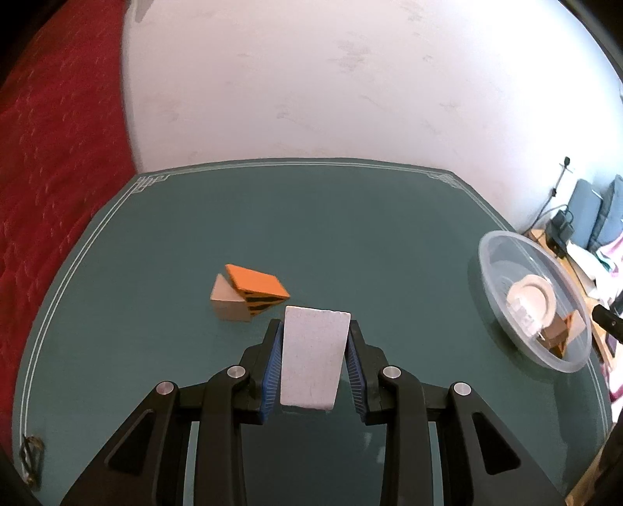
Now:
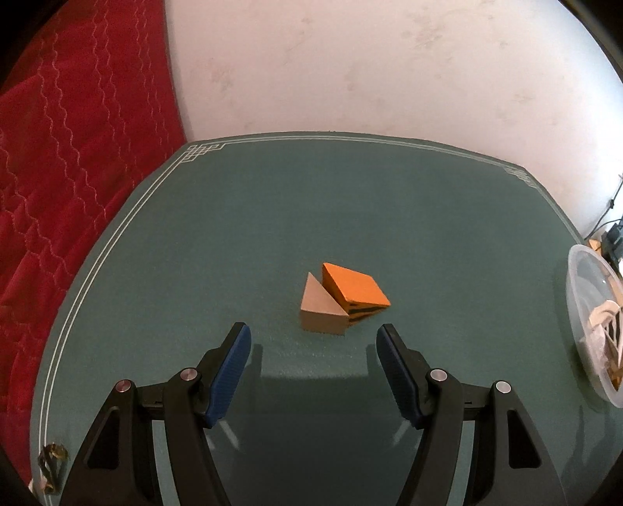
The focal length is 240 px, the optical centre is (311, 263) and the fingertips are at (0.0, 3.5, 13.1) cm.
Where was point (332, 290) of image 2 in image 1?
[234, 284]
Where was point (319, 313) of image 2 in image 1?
[223, 301]
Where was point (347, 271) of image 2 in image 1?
[247, 270]
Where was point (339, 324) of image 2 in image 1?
[243, 311]
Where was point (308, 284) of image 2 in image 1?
[217, 281]
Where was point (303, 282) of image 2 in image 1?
[214, 279]
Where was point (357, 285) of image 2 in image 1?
[255, 280]
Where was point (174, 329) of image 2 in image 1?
[127, 328]
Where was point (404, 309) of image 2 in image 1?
[307, 300]
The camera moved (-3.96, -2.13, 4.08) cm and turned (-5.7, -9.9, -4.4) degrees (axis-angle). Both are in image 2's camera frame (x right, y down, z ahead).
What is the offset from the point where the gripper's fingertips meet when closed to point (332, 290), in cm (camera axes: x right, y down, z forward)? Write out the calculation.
In image 1: (234, 284)
Lens distortion: small
With the camera's turn undone = (234, 284) rotated by (5.7, 9.9, 4.4) degrees = (277, 256)
Shift in x = 277 - 332 = -55 px
Pixels from centre = 277 - 311 = -34 px
Depth = (focal length × move right - pixels from centre × move ahead) / shift = (240 × (-3.96) - (-34) × 4.08) / (-55) = (-950.4 - (-138.72)) / (-55) = -811.68 / (-55) = 14.8 cm
Right of the camera = (x - centre x) × depth / focal length = (332 - 311) × 14.8 / 240 = 1.3 cm
Down from the camera = (y - centre y) × depth / focal length = (290 - 263) × 14.8 / 240 = 1.7 cm
Offset = (right, down, depth) - fingertips = (1.3, 1.7, 14.8) - (0.0, 3.5, 13.1) = (1.3, -1.8, 1.7) cm
Between the fingers? no
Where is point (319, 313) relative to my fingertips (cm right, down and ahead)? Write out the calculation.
In image 1: (223, 301)
Lens distortion: too large to triangulate
Estimated depth ≈ 13.6 cm
Right of the camera = (x - centre x) × depth / focal length = (319 - 311) × 13.6 / 240 = 0.5 cm
Down from the camera = (y - centre y) × depth / focal length = (313 - 263) × 13.6 / 240 = 2.8 cm
Offset = (right, down, depth) - fingertips = (0.5, 2.8, 13.6) - (0.0, 3.5, 13.1) = (0.5, -0.7, 0.5) cm
Between the fingers? maybe
